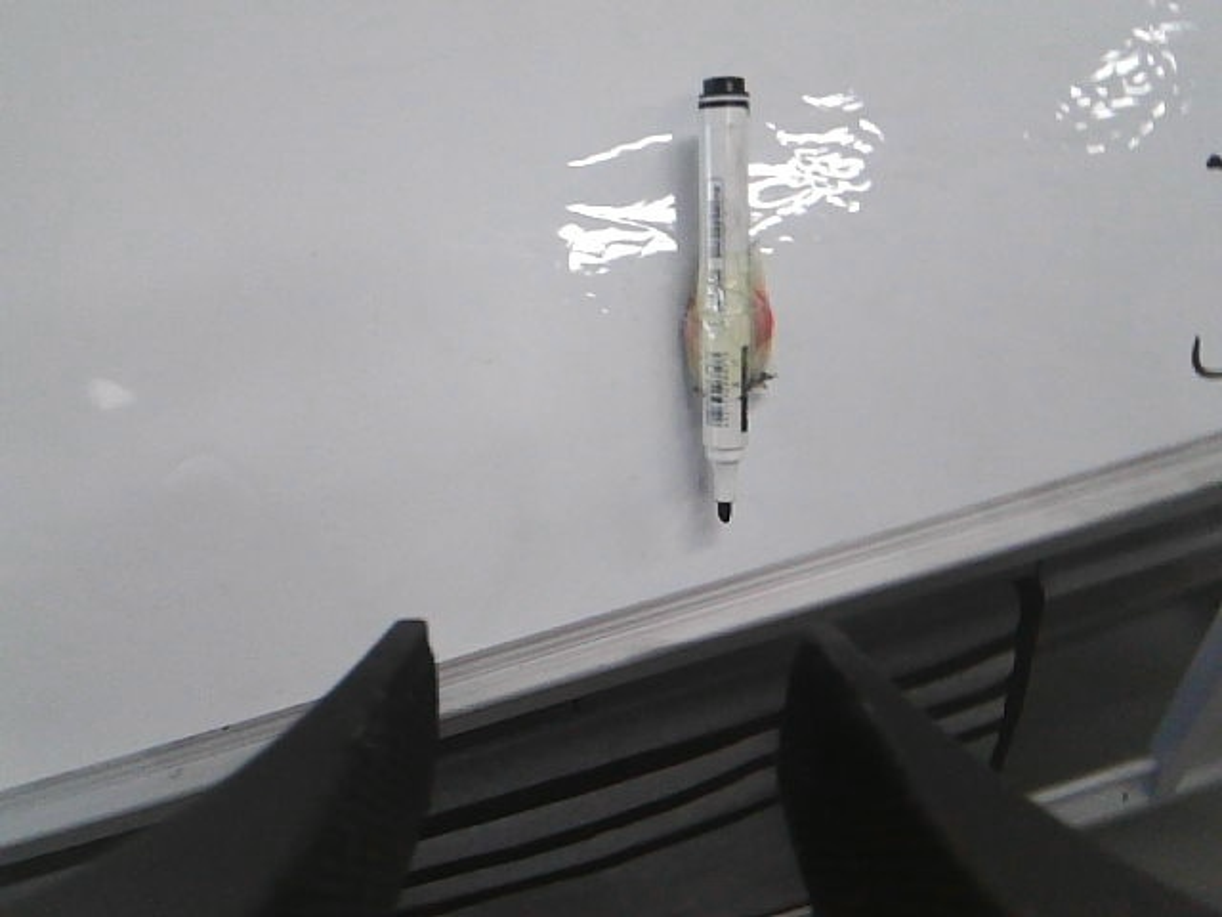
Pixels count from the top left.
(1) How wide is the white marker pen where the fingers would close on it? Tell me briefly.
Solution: The physical width of the white marker pen comes out to 1.7 centimetres.
